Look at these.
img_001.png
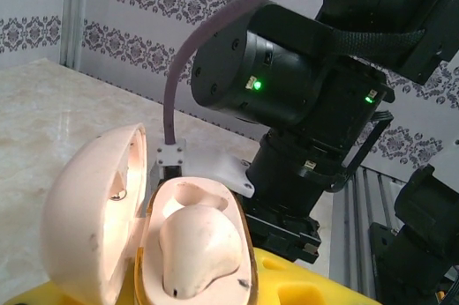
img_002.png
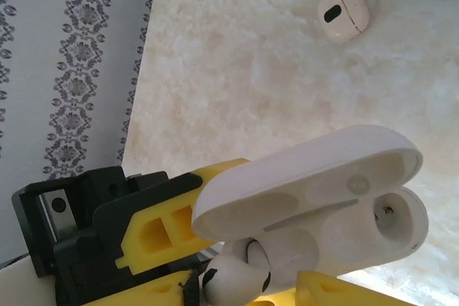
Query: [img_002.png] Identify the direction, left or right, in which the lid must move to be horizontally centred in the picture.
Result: Left
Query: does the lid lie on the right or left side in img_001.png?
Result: Left
